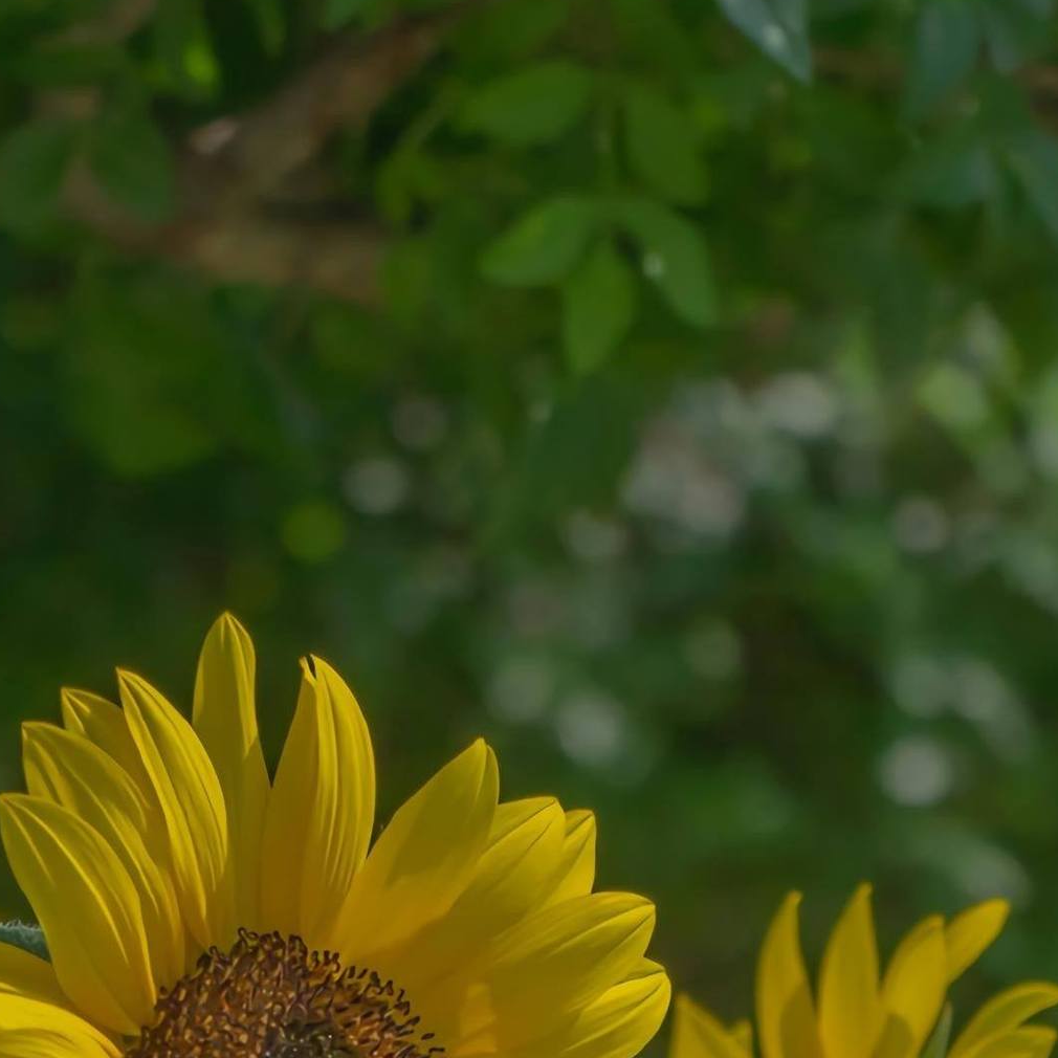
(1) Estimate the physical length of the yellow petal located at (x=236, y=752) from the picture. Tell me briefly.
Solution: About 51mm.
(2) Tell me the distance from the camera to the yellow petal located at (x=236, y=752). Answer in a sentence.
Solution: It's about 660mm away.
